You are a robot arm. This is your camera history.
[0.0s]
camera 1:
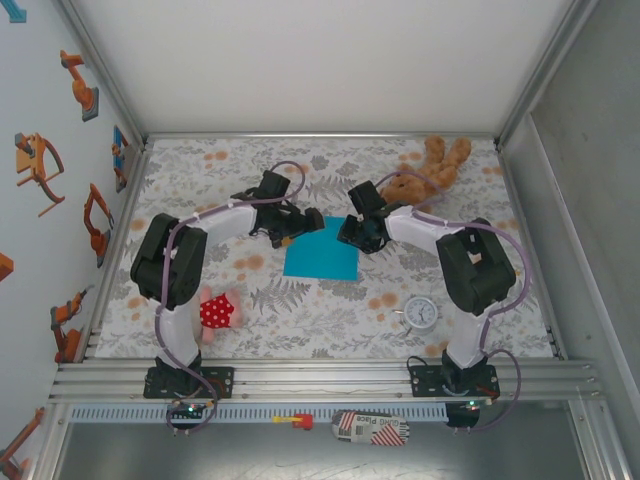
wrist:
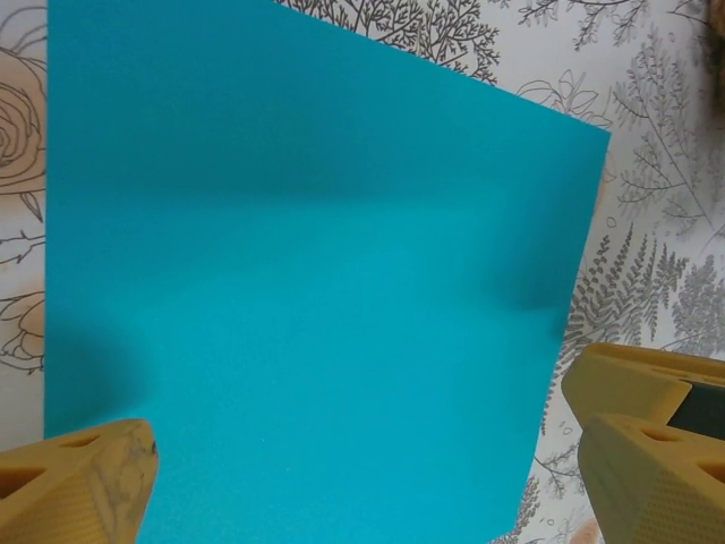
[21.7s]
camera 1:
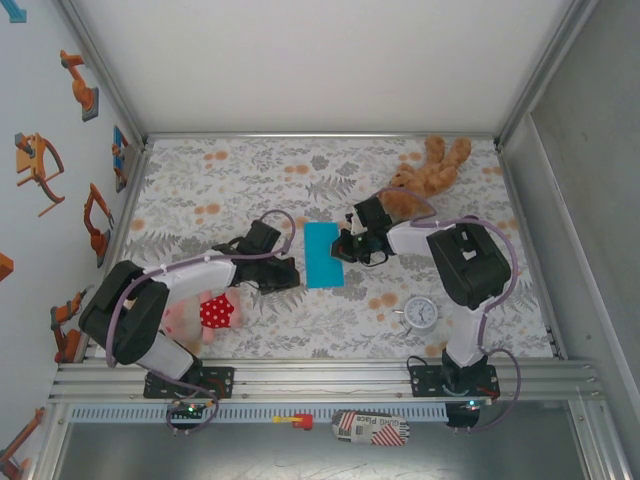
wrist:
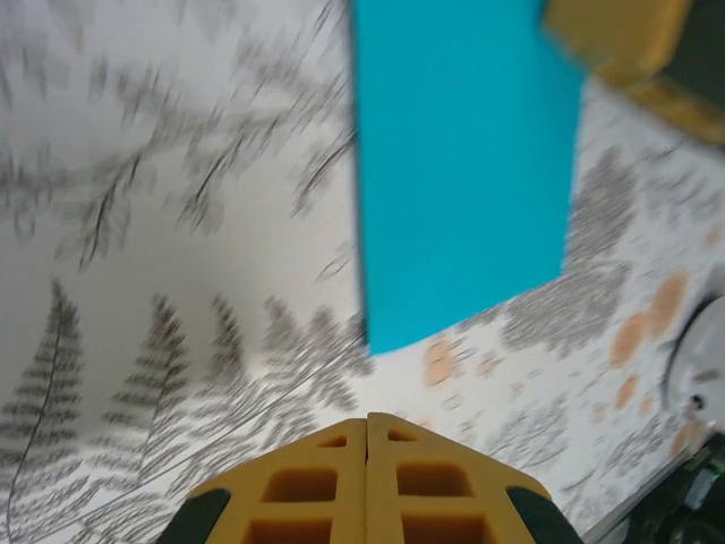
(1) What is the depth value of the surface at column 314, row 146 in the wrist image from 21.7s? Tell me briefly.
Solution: 4.1 inches, roughly.
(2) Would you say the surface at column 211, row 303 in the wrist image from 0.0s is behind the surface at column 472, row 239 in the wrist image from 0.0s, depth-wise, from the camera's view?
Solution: no
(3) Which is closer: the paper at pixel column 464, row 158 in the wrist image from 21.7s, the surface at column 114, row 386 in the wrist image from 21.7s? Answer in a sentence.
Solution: The surface at column 114, row 386 in the wrist image from 21.7s is closer to the camera.
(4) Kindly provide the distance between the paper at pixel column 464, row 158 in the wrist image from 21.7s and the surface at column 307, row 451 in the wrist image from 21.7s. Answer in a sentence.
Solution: My estimate is 3.7 inches.
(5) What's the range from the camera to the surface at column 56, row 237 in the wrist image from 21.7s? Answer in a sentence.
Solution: It's 3.2 inches away.
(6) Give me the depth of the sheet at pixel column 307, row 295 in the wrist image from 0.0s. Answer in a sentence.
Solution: It's roughly 5.0 inches from the lens.
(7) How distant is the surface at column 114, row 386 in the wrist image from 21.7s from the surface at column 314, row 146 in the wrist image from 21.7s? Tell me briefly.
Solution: About 2.7 inches.
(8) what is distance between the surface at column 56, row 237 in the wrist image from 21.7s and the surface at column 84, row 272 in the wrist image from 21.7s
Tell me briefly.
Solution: Straight line: 0.3 inches.
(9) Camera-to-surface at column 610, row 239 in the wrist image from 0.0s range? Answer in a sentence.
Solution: I'd estimate 8.2 inches.
